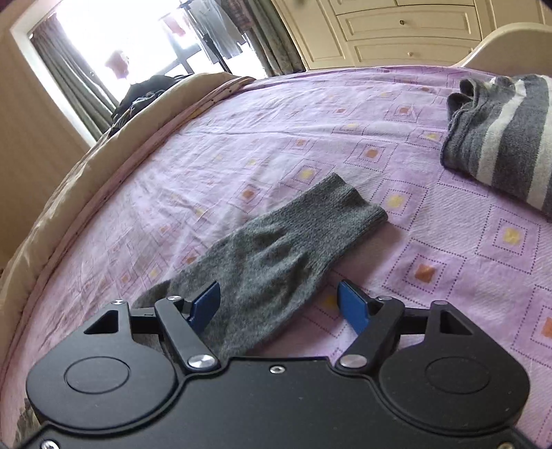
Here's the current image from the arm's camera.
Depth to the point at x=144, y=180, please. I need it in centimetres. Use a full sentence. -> The distance between the lens and the point at x=144, y=180 is 44.5cm.
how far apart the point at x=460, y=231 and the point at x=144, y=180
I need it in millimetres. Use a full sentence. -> Measured in 3D, the distance from the point at x=460, y=231 to the point at x=144, y=180 is 496mm.
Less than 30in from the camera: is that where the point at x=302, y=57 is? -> No
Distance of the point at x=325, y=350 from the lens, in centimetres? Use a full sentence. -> The camera sees the point at x=325, y=350 at a depth of 12.1cm.
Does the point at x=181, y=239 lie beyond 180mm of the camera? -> Yes
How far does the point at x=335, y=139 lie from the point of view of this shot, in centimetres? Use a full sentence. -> Looking through the camera, the point at x=335, y=139 is about 23.6cm away.
